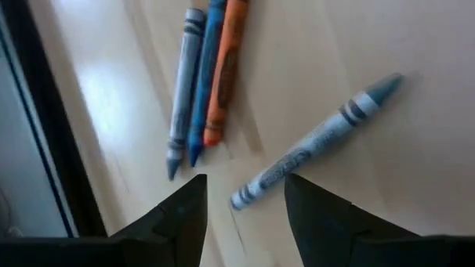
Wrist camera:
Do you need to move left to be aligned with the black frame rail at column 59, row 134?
Yes

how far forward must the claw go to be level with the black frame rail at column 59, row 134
81 mm

